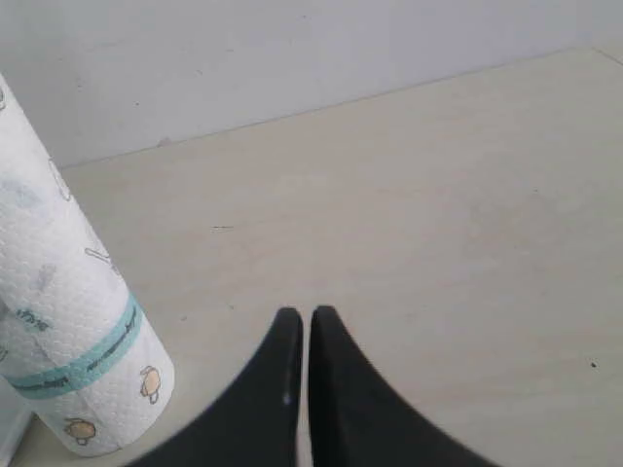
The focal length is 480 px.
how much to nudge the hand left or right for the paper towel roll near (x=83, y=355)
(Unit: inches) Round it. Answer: 5 left
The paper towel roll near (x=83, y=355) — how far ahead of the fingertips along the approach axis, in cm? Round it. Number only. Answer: 13
